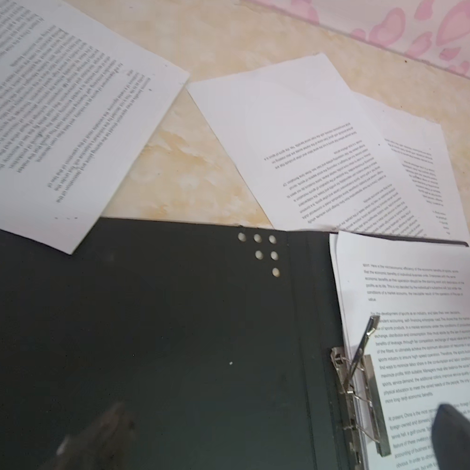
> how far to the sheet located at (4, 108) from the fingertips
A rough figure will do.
Distance from the claw tips to the sheet located at (4, 108) is estimated at 12 inches.
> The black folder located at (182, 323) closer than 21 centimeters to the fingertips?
Yes.
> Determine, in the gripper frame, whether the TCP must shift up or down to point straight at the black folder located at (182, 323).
For pointing at the black folder located at (182, 323), the required vertical shift in the gripper frame is down.
